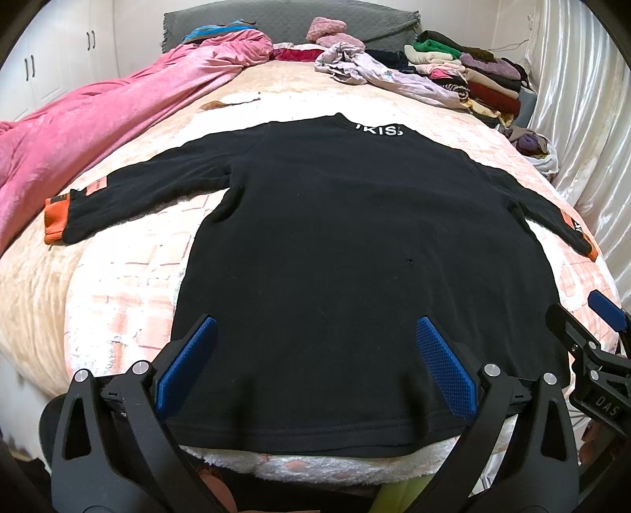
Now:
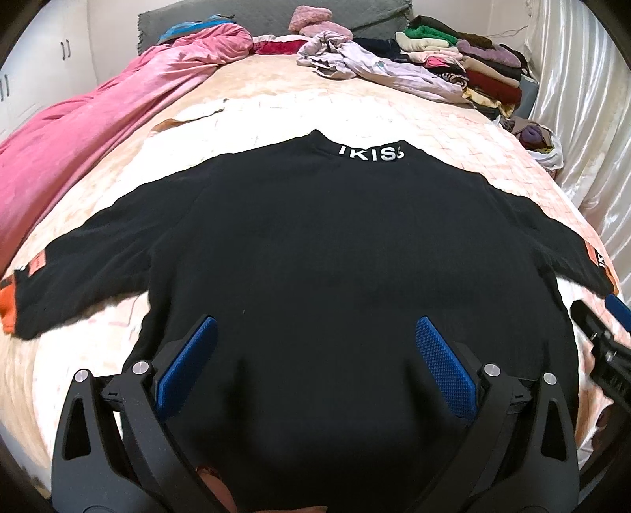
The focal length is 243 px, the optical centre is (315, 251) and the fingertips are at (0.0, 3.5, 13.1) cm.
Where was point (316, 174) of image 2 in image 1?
[338, 139]
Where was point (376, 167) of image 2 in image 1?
[382, 139]
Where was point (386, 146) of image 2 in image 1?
[389, 126]
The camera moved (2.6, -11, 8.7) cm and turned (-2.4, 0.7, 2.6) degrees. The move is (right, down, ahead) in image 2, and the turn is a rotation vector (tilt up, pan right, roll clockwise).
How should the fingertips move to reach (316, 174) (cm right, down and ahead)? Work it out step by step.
Same point in image 1: (338, 139)
Lens distortion: too large to triangulate
Estimated depth: about 25.2 cm
Right of the camera: about 0.1 cm
Down from the camera: about -8.2 cm
Offset = (right, down, depth) - fingertips = (0.1, -8.2, 25.2) - (0.0, 3.5, 13.1) = (0.1, -11.7, 12.1) cm
Between the fingers? no
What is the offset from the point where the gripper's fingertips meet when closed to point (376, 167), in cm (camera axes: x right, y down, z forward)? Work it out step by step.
Same point in image 1: (382, 139)
Lens distortion: too large to triangulate
Estimated depth: about 27.0 cm
Right of the camera: about 7.3 cm
Down from the camera: about -9.9 cm
Offset = (right, down, depth) - fingertips = (7.3, -9.9, 27.0) - (0.0, 3.5, 13.1) = (7.3, -13.4, 13.9) cm
Between the fingers? no
